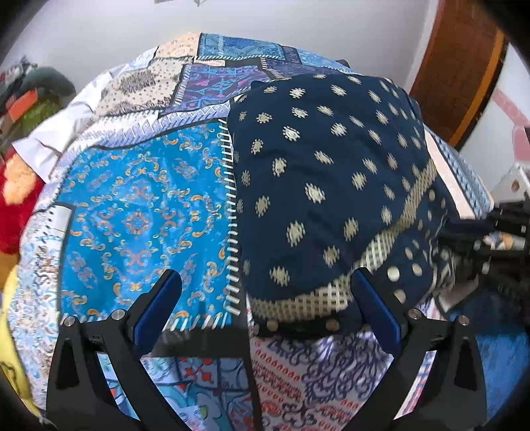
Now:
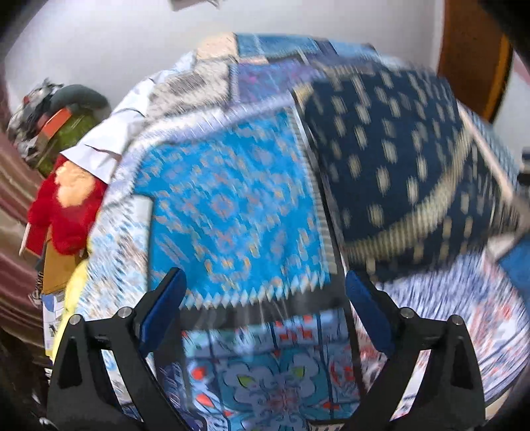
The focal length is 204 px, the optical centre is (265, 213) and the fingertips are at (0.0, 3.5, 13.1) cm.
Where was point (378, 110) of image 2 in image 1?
[316, 132]
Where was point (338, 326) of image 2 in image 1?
[237, 375]
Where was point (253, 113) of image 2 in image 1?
[186, 123]
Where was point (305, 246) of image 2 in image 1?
[212, 281]
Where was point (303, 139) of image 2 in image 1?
[231, 157]
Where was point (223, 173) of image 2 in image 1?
[144, 187]
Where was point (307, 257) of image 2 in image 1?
[212, 294]
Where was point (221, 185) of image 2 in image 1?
[139, 201]
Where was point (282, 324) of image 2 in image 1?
[185, 360]
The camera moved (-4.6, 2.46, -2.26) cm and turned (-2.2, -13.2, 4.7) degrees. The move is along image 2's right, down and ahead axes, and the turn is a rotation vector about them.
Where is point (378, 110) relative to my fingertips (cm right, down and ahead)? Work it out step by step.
In image 1: (316, 132)
Lens distortion: too large to triangulate
Depth by eye: about 14.6 cm
Right of the camera: about 10.2 cm
Down from the camera: about -9.3 cm
Offset = (right, down, depth) - fingertips = (10.2, -9.3, 14.6) - (0.0, 3.5, 13.1) = (10.2, -12.8, 1.5) cm
Would the fingertips close on that exact spot? no
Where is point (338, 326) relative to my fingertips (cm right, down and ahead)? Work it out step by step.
In image 1: (237, 375)
Lens distortion: too large to triangulate
Depth by eye: about 15.0 cm
Right of the camera: about 6.4 cm
Down from the camera: about 9.8 cm
Offset = (right, down, depth) - fingertips = (6.4, 9.8, 15.0) - (0.0, 3.5, 13.1) = (6.4, 6.3, 1.9) cm
Would the fingertips close on that exact spot? no
